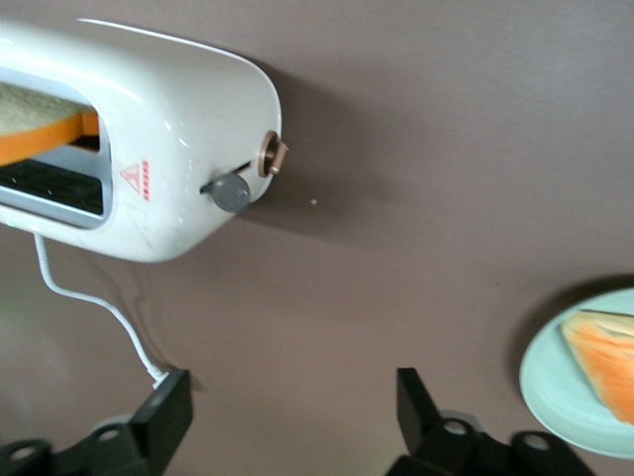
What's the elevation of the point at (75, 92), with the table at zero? roughly 0.162 m
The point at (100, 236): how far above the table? roughly 0.163 m
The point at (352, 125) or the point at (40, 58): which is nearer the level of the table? the point at (352, 125)
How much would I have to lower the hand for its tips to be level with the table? roughly 0.234 m
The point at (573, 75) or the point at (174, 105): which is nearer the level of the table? the point at (573, 75)
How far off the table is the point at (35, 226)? roughly 0.163 m
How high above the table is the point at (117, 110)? roughly 0.164 m
